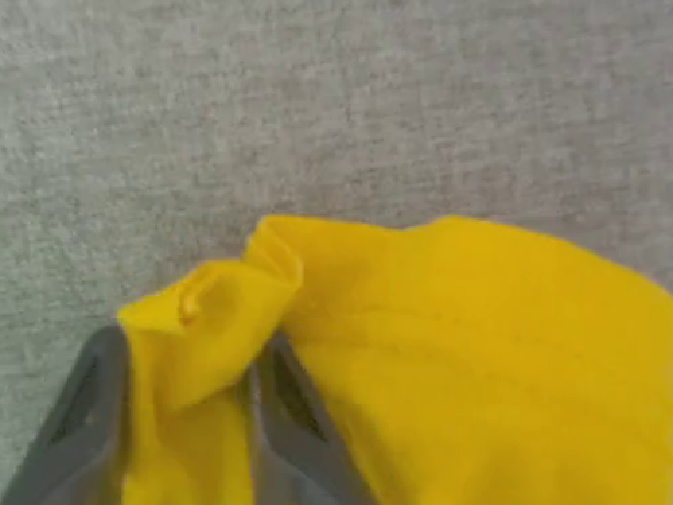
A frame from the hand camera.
<question>Is the spot at pixel (633, 163) further away from the camera than the spot at pixel (307, 497)?</question>
<answer>Yes</answer>
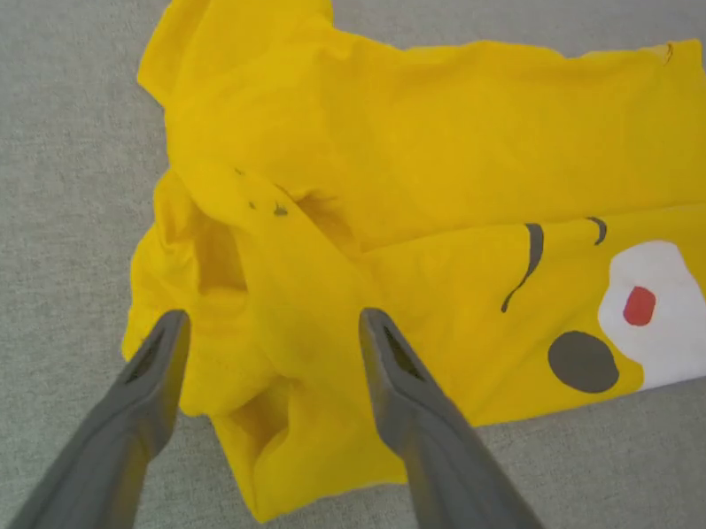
<question>Is the spot at pixel (136, 172) further away from the camera than the spot at pixel (465, 508)?</question>
<answer>Yes</answer>
